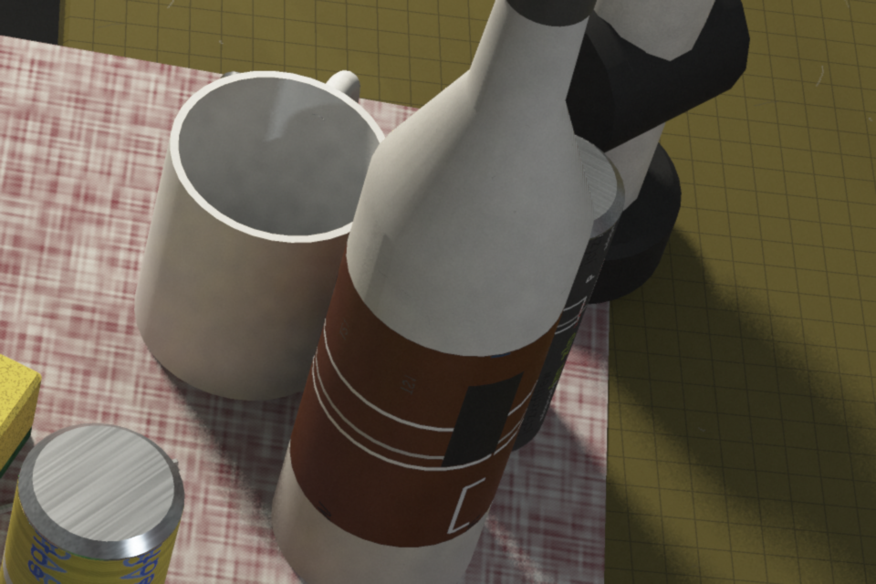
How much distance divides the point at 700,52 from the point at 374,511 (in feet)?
0.72

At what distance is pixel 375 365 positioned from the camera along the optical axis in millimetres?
1181

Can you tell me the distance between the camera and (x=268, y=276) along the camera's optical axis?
1269 mm

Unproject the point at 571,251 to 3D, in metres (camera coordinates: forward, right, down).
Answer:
(1.148, 0.043, -0.013)

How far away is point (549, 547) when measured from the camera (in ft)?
4.30

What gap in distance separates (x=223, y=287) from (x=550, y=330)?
5.95 inches

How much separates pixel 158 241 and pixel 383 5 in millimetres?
217

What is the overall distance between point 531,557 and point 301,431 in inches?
4.48

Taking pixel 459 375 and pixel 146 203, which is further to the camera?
pixel 146 203

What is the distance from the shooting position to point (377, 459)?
1.21 metres

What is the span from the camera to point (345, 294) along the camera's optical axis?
3.879ft

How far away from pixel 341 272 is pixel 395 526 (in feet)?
0.34

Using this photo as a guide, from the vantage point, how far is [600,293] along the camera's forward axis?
1.38m

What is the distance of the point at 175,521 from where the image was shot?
3.682 ft

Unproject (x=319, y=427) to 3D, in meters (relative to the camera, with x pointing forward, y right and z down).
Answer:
(1.227, -0.041, 0.047)

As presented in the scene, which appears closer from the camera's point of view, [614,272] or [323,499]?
[323,499]

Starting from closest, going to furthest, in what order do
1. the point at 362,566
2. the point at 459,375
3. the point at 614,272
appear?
the point at 459,375 < the point at 362,566 < the point at 614,272

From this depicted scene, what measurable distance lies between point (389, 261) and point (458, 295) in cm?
2.6

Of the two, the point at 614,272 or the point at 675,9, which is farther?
the point at 614,272

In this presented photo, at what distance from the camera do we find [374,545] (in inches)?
49.11

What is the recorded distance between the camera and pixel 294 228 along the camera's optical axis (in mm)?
1363

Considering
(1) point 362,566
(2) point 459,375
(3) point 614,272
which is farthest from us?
(3) point 614,272

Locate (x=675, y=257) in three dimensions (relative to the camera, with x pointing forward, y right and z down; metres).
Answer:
(1.417, 0.095, -0.014)
